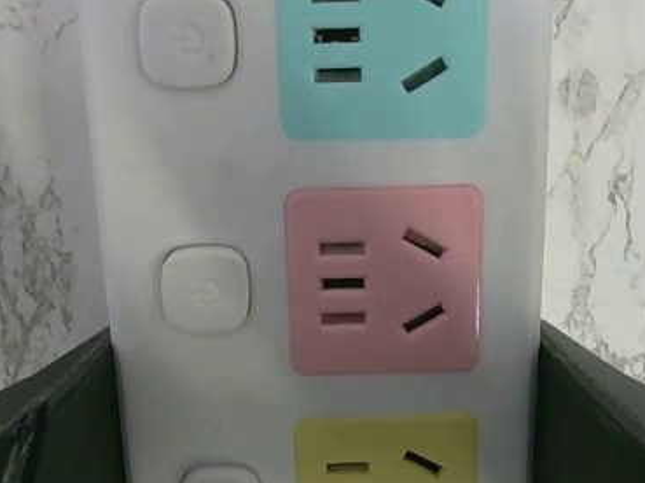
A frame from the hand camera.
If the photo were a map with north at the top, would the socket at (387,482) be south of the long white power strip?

yes

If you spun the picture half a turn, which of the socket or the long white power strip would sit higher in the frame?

the socket

